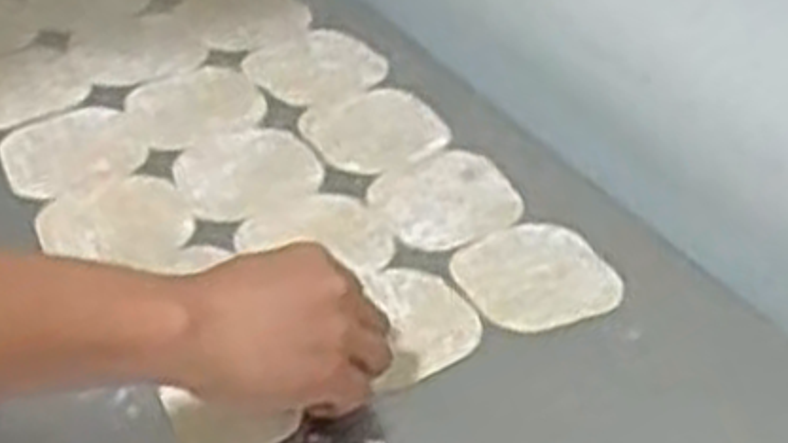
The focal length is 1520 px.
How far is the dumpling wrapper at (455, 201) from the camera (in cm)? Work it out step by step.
Edge pixels: (389, 227), (506, 177)
True span: about 7.3 cm
Apparent span = sqrt((506 - 389)^2 + (227 - 177)^2) = 127 px
Depth = focal length * true span / apparent span = 1520 * 7.3 / 127 = 87.4 cm
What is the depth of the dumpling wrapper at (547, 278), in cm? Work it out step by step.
Edge pixels: (451, 278), (621, 278)
True span: about 9.3 cm
Apparent span = 621 - 451 = 170 px
Depth = focal length * true span / apparent span = 1520 * 9.3 / 170 = 83.2 cm
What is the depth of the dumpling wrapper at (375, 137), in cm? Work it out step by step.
Edge pixels: (316, 152), (435, 111)
True span: about 7.6 cm
Apparent span = sqrt((435 - 316)^2 + (152 - 111)^2) = 126 px
Depth = focal length * true span / apparent span = 1520 * 7.6 / 126 = 91.7 cm
